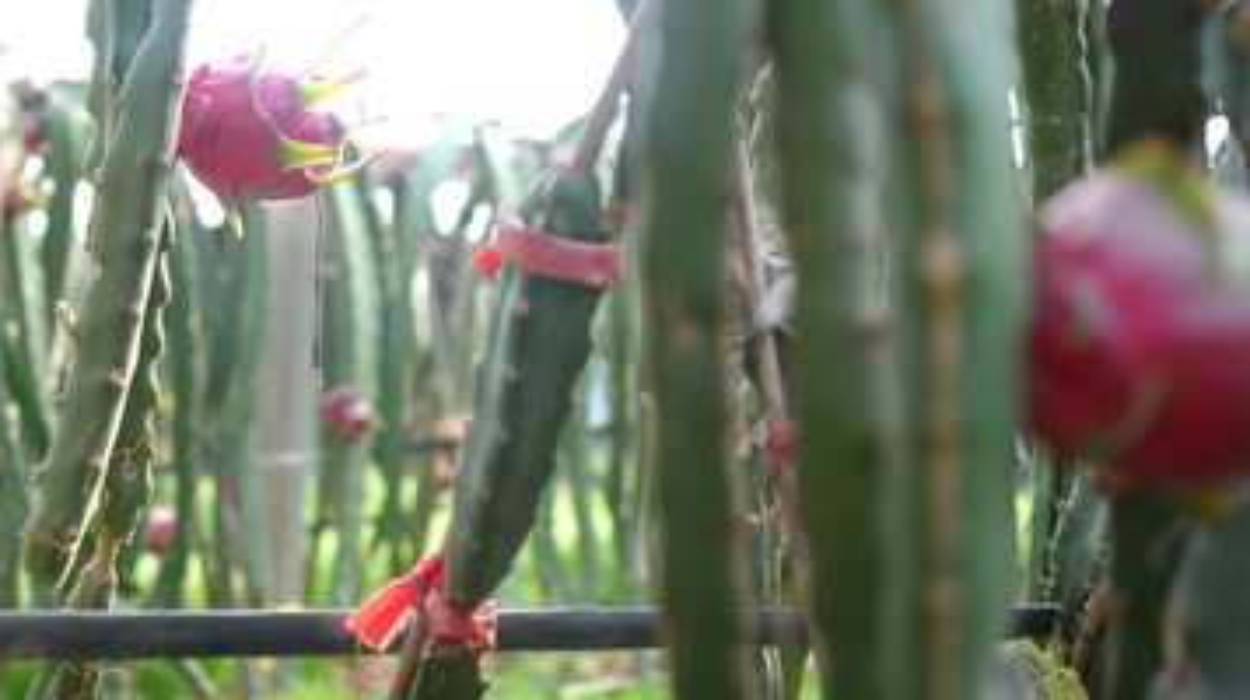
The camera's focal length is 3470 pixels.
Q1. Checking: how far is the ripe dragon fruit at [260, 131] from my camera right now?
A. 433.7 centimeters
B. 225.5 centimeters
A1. B

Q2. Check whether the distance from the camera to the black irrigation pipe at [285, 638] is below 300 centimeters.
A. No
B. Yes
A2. B

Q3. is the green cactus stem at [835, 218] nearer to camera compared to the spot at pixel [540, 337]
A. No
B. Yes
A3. B

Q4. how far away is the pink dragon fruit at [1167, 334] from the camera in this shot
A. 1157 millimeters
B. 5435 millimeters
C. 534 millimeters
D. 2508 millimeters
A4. A

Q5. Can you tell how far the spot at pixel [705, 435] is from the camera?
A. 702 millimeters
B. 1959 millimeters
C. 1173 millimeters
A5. C

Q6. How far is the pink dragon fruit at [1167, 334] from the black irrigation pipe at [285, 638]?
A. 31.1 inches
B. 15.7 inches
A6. A

